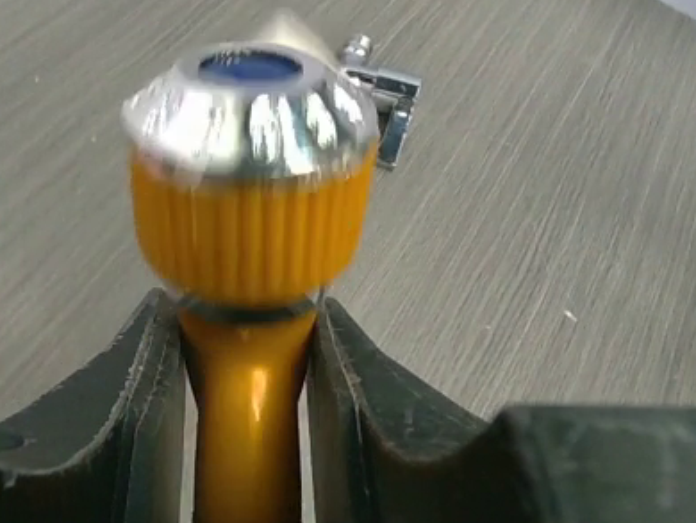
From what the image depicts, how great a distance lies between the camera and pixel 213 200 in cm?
9.1

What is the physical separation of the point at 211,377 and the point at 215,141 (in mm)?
41

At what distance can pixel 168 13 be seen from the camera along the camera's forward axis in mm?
454

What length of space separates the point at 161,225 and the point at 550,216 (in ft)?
1.28

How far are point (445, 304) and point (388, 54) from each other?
0.20m

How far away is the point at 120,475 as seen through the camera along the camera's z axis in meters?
0.07

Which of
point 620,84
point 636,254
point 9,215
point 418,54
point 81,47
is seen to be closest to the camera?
point 9,215

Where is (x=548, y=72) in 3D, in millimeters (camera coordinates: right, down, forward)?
(147, -140, 529)

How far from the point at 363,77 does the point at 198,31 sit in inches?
4.52

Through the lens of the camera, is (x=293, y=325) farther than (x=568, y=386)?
No

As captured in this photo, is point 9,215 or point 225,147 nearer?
point 225,147

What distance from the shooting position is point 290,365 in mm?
115

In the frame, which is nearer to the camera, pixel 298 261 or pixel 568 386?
pixel 298 261

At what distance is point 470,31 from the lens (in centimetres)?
53.0

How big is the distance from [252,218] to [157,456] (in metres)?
0.04

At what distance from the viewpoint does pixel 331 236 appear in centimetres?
10.1

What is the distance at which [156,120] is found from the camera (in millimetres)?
96

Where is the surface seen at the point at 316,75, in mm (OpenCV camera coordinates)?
(-5, -27, 100)

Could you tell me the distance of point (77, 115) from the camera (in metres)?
0.39

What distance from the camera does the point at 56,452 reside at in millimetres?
69

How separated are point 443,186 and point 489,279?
0.07m

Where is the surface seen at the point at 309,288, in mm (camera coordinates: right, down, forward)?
(-6, 4, 105)

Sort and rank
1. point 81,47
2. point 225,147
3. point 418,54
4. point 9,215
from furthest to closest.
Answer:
point 418,54 > point 81,47 > point 9,215 > point 225,147
